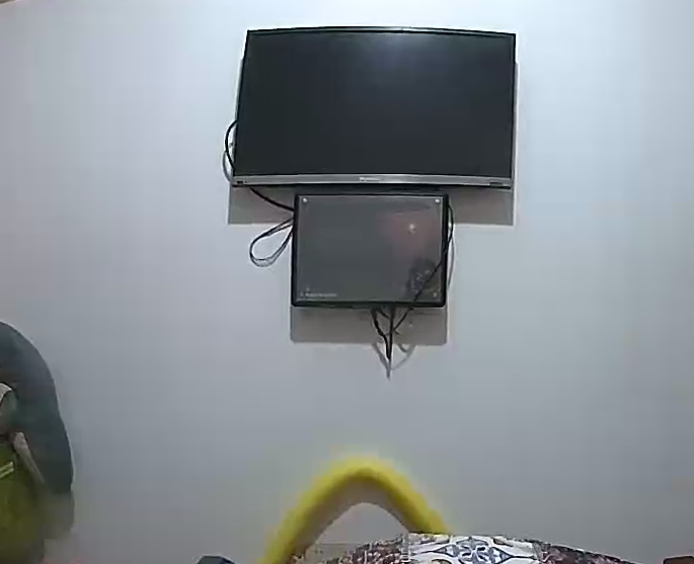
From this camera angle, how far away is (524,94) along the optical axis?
161.8cm

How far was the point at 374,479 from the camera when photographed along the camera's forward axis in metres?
1.603

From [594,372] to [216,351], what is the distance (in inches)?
40.66

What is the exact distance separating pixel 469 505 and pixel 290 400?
571mm

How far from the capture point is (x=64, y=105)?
1.723m

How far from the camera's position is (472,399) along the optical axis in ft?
5.294

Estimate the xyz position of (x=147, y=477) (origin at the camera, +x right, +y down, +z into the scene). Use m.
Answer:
(-0.595, 0.524, 1.669)

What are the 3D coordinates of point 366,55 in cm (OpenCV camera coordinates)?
(2.5, -60.2, 158.7)

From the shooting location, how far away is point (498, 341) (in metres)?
1.610

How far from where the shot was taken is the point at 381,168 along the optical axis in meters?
1.572

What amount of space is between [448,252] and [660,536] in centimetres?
105.9

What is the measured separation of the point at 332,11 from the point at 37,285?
1.131 metres

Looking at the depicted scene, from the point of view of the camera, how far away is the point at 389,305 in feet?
5.158

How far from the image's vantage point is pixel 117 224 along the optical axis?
66.75 inches
